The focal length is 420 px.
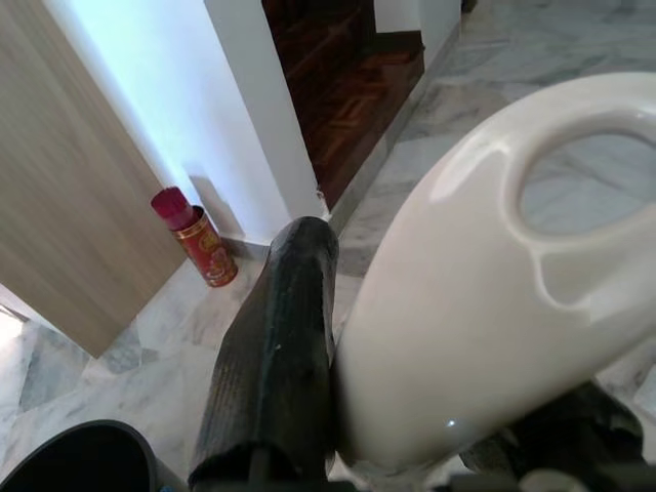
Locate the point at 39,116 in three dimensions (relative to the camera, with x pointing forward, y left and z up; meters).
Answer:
(0.903, 0.649, 0.279)

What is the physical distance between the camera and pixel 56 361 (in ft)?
3.721

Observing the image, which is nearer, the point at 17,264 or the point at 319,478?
the point at 319,478

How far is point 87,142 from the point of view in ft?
3.275

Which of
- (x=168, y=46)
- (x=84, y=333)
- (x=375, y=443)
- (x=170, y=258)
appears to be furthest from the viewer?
(x=170, y=258)

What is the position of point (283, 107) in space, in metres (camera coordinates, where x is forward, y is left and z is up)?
(0.931, 0.109, 0.306)

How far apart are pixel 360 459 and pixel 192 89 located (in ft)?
3.061

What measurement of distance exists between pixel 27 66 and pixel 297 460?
3.655 feet

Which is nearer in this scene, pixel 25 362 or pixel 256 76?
pixel 256 76

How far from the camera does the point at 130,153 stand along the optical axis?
1095mm

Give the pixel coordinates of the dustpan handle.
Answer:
[482, 288]

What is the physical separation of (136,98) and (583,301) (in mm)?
1084

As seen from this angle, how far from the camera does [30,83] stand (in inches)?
34.72

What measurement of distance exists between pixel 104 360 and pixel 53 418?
0.545 feet

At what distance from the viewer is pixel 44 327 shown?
124.3 cm

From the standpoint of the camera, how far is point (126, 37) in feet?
2.799

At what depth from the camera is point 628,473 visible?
71 mm

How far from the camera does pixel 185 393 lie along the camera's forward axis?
967mm
